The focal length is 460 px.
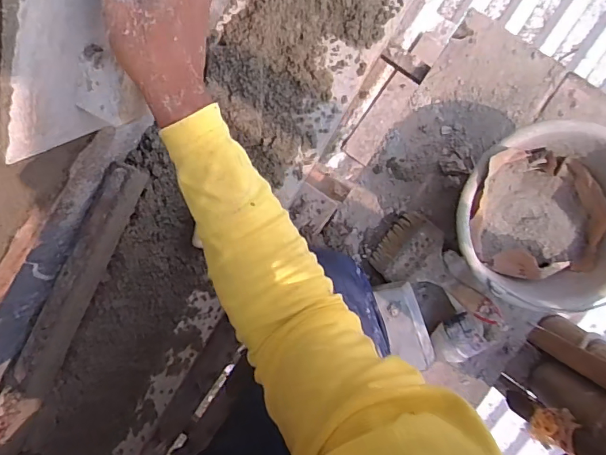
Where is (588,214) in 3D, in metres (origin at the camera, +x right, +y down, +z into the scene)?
(0.420, -0.019, 0.666)

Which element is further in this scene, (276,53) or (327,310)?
(276,53)

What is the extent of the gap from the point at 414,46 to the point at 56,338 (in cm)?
171.5

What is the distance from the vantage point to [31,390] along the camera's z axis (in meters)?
0.652

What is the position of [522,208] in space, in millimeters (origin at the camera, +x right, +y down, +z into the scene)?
(330, -29, 680)

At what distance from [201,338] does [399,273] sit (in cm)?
32.7

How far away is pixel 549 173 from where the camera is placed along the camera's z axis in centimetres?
68.0

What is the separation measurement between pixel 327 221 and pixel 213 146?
0.420 m

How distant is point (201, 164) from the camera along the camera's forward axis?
364 millimetres

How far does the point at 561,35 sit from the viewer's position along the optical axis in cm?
178.9

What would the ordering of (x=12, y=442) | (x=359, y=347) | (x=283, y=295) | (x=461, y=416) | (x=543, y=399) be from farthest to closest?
1. (x=543, y=399)
2. (x=12, y=442)
3. (x=283, y=295)
4. (x=359, y=347)
5. (x=461, y=416)

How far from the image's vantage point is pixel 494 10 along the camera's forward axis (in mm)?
1843

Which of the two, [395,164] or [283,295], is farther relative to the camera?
[395,164]

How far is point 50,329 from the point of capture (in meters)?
0.651

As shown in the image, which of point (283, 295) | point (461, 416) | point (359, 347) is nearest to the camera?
point (461, 416)

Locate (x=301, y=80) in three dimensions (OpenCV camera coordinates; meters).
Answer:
(-0.003, -0.227, 0.702)

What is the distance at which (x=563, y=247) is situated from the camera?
25.82 inches

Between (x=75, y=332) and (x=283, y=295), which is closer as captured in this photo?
(x=283, y=295)

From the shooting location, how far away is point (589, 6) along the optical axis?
174.6cm

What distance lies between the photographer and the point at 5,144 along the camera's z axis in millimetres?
373

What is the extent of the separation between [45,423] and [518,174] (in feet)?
2.624

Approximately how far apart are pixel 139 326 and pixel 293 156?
0.351 metres

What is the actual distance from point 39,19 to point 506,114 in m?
0.669
